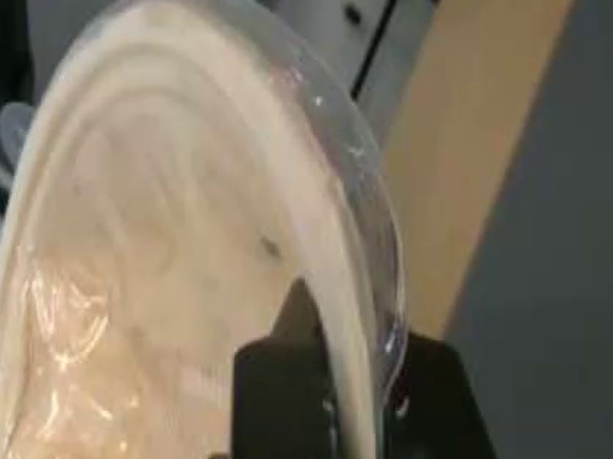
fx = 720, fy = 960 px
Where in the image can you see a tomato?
Not in view
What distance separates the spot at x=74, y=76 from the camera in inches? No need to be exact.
7
